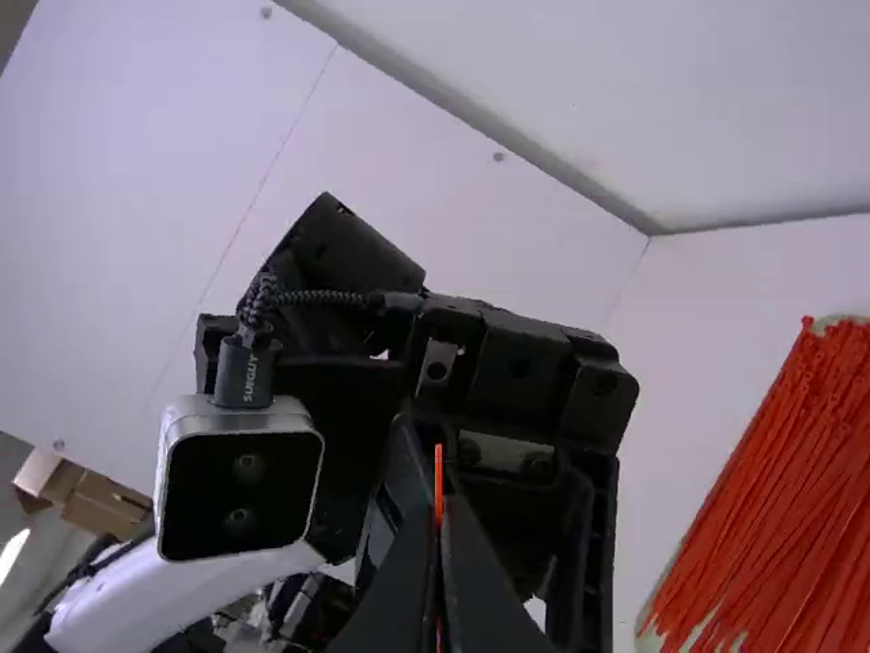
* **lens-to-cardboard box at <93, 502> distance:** 234.2 centimeters
